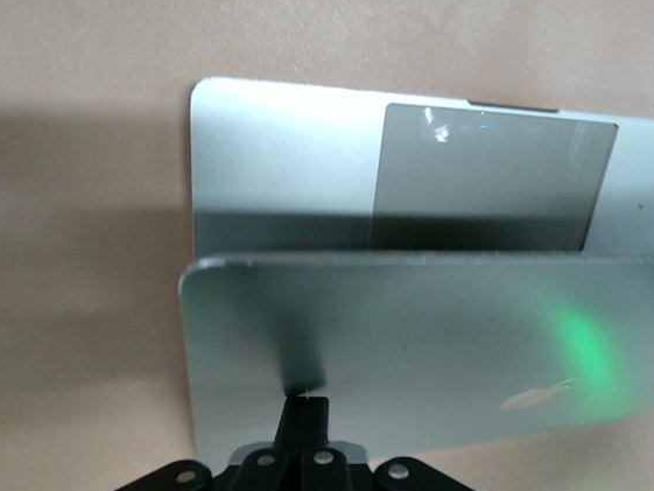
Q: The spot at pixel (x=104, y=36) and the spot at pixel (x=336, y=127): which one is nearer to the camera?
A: The spot at pixel (x=104, y=36).
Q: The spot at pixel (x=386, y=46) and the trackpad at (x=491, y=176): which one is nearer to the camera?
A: The spot at pixel (x=386, y=46).
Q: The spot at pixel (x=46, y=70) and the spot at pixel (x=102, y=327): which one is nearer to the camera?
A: The spot at pixel (x=46, y=70).
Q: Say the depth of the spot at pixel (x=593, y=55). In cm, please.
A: 22.8cm.
